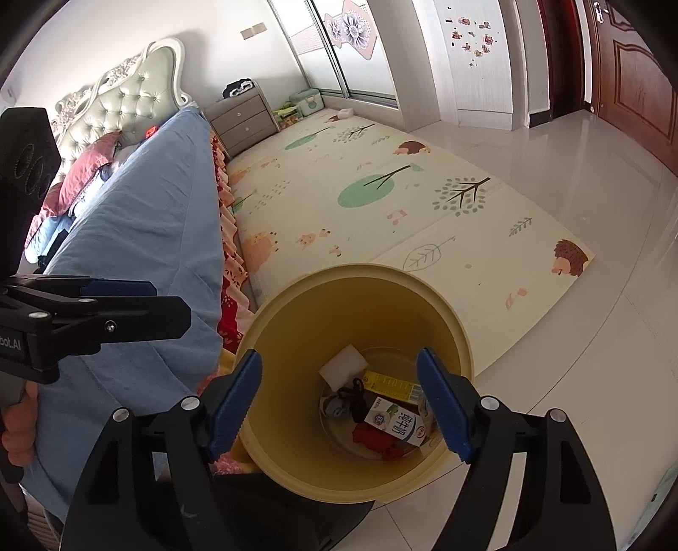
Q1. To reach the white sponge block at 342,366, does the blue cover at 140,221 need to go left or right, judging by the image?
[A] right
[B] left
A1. A

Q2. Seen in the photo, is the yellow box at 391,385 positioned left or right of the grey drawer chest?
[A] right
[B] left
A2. A

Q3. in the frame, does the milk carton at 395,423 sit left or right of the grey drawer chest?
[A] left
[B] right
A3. B

